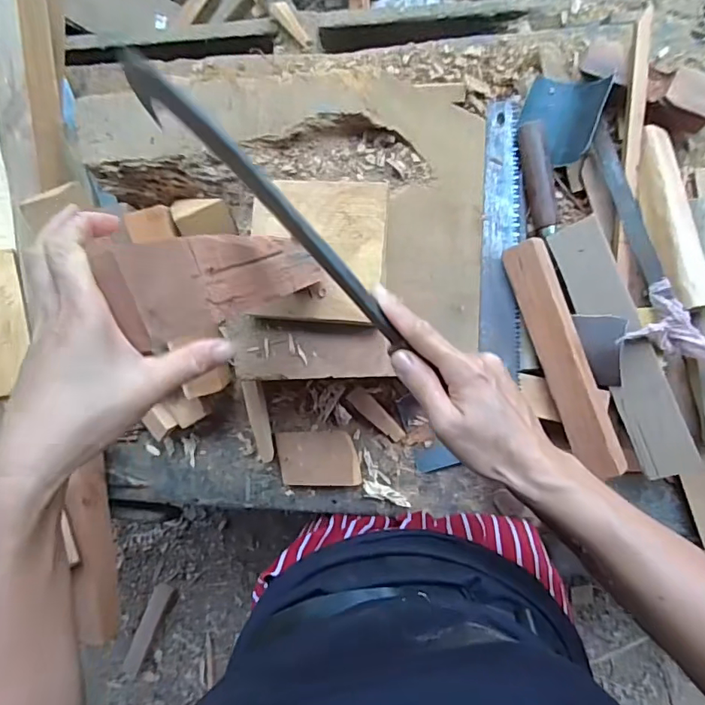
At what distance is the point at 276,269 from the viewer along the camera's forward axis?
41.2 cm

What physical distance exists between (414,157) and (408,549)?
41.8cm

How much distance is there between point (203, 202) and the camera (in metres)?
0.60

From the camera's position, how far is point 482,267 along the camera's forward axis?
25.10 inches

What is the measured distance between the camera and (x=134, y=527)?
4.710 ft

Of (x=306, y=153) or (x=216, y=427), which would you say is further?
(x=216, y=427)

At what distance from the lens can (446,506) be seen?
671 millimetres

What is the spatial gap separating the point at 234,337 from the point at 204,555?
1.08 m

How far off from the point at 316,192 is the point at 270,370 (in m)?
0.19

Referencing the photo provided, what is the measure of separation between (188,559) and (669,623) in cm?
138.1

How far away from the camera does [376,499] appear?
2.228 ft

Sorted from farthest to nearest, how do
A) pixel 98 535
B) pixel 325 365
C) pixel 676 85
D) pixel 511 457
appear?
pixel 98 535
pixel 676 85
pixel 325 365
pixel 511 457

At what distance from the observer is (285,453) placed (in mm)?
682

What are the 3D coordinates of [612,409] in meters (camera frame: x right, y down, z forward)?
(0.317, 0.070, 0.598)

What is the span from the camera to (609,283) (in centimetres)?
59.0

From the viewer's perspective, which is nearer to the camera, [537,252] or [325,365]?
[325,365]

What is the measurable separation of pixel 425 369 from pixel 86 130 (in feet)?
1.60

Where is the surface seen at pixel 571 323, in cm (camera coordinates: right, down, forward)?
(26.0, -3.3, 59.2)

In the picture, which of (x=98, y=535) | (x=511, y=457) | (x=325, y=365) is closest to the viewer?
(x=511, y=457)

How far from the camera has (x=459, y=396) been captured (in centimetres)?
33.2

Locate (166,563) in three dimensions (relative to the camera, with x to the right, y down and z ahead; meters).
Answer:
(-0.541, 0.616, 1.429)

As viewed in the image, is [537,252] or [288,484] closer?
[537,252]

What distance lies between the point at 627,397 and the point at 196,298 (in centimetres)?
50.3
